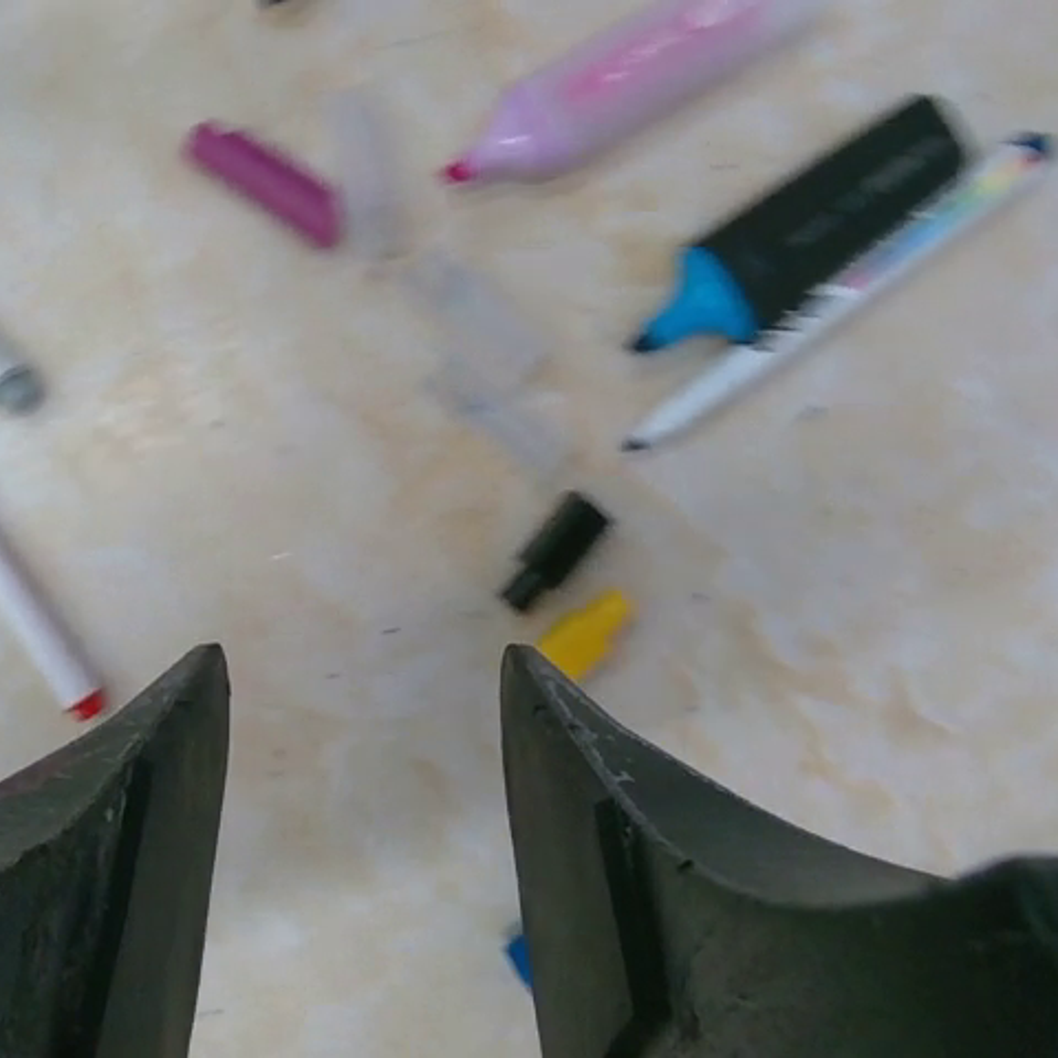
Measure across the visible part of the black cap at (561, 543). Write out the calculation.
Physical size: about 3.3 cm
Edges: (511, 608), (592, 504)
Apparent size = sqrt((592 - 511)^2 + (608 - 504)^2) = 132 px
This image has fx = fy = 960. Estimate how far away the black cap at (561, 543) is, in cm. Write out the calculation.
Depth = focal length * physical size / apparent size = 960 * 3.3 / 132 = 24.0 cm
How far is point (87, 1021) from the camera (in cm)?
7.3
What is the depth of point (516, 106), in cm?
23.1
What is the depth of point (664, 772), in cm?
9.6
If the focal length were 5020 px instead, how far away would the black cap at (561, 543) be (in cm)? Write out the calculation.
Depth = focal length * physical size / apparent size = 5020 * 3.3 / 132 = 125.5 cm
